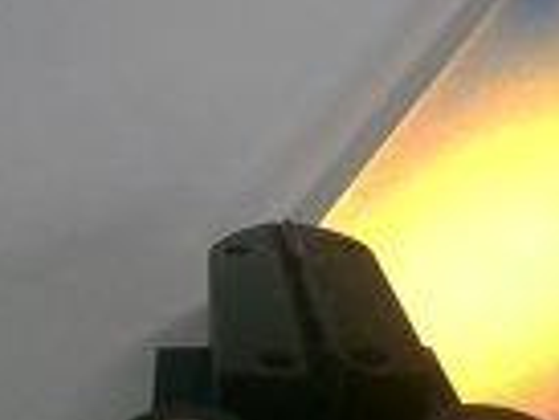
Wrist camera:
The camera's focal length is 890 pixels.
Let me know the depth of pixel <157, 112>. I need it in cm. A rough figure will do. around 12 centimeters
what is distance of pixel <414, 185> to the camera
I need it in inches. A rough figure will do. around 5 inches
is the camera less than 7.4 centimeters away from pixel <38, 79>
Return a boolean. false
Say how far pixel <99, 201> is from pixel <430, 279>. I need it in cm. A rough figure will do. around 5 centimeters
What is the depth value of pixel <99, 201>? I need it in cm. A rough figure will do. around 12 centimeters
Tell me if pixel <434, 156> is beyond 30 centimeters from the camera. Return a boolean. false
